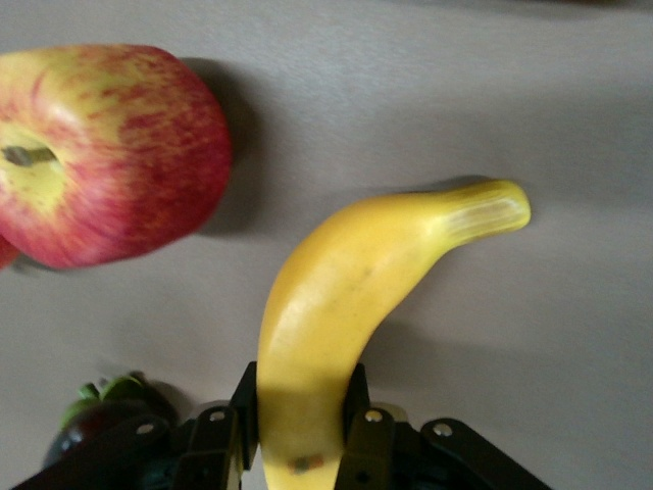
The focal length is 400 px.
* **the banana at (347, 266) distance from viewpoint:** 11.8 cm
* **pixel (560, 284) observed depth:** 13.2 cm
* **d(pixel (305, 114), the banana at (347, 266)):** 6.0 cm
* **measured depth of pixel (109, 64):** 10.4 cm
* **extra depth of pixel (103, 296) over pixel (267, 80):** 6.5 cm
* **nearest to cam (pixel (305, 114)|pixel (148, 105)):** pixel (148, 105)
* **camera depth of pixel (158, 105):** 10.9 cm
